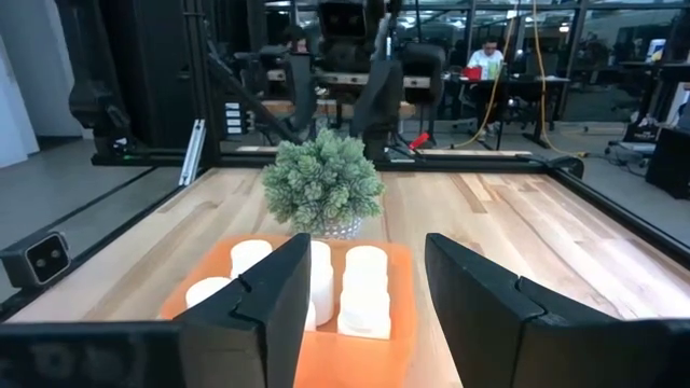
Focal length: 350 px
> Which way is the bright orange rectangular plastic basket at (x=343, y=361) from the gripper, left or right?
Easy: left.
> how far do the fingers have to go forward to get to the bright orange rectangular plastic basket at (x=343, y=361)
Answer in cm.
About 8.4 centimeters, forward only.
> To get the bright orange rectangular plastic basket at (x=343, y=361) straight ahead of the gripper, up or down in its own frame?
It's down in the gripper's frame.
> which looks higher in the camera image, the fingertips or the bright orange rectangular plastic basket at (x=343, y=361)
In the camera image, the fingertips appear higher than the bright orange rectangular plastic basket at (x=343, y=361).
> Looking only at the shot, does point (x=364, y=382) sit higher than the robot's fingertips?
No.
